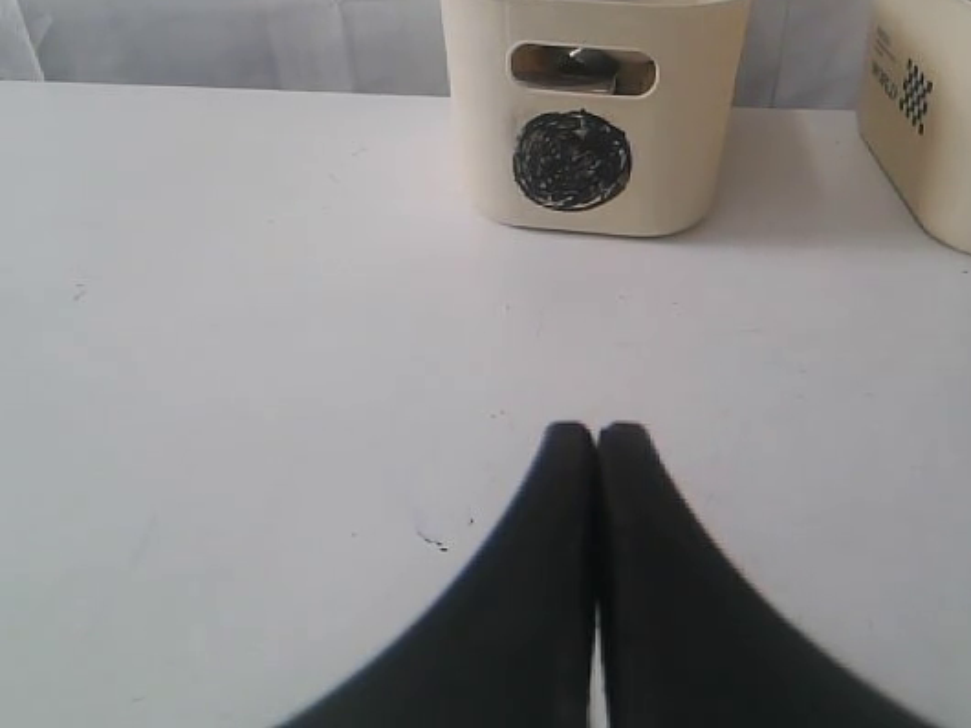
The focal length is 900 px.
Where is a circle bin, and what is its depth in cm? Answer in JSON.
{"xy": [572, 158], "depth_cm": 56.5}
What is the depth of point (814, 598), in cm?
33.9
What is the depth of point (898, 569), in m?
0.354
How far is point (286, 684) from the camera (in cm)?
30.5
